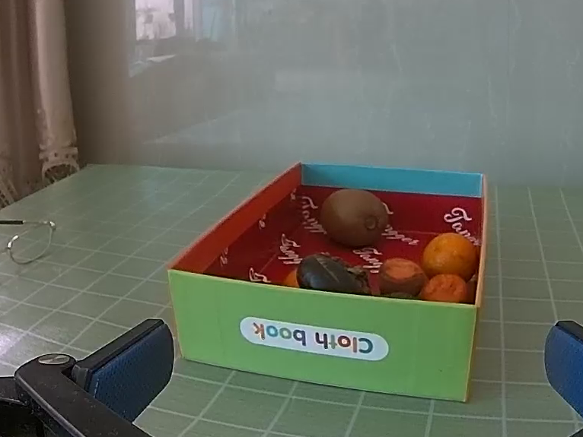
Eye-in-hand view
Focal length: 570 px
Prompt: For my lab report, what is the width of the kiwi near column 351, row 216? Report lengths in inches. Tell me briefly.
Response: Maybe 2.2 inches.

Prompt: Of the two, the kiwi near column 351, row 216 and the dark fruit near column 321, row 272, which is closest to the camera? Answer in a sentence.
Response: The dark fruit sits closer.

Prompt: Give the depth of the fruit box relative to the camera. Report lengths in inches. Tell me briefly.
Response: Maybe 11.1 inches.

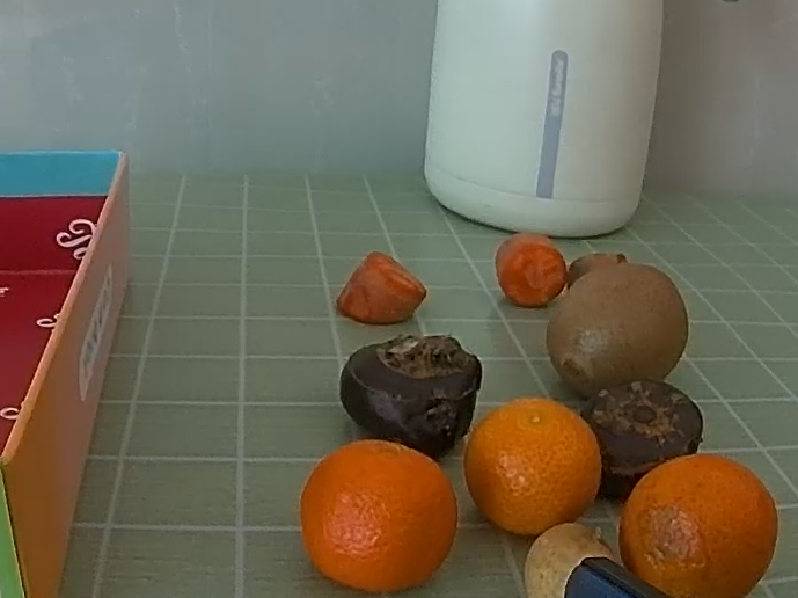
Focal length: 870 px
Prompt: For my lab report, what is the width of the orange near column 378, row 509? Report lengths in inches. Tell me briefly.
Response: Maybe 1.5 inches.

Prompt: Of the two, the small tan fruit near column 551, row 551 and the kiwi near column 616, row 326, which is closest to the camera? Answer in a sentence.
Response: The small tan fruit sits closer.

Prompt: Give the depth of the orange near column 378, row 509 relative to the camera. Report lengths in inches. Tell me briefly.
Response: Maybe 7.9 inches.

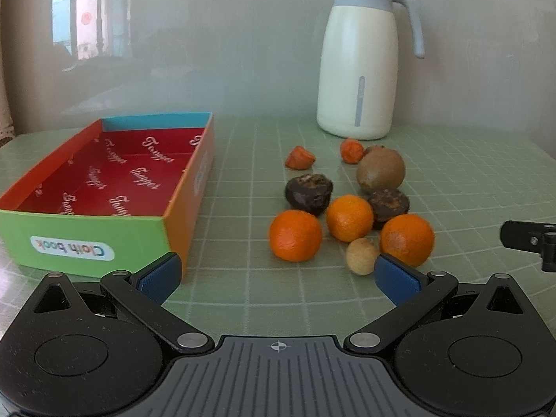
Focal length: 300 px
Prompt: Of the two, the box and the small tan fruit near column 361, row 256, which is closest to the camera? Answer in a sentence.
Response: The small tan fruit sits closer.

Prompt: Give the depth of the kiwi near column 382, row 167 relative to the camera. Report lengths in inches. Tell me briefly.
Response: Maybe 11.1 inches.

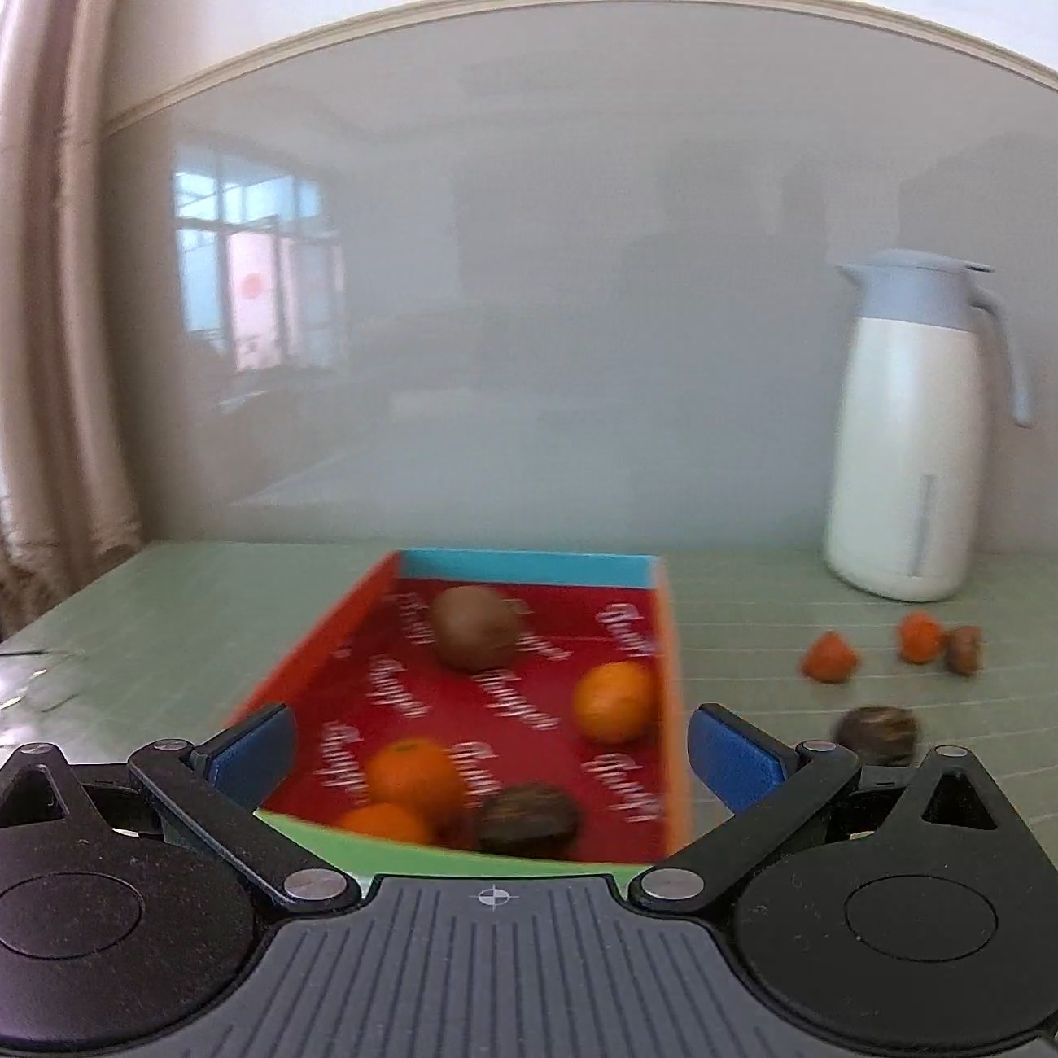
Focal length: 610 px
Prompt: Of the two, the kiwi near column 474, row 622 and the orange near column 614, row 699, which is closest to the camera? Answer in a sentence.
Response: The orange sits closer.

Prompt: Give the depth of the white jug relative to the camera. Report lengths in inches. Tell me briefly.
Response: Maybe 13.6 inches.

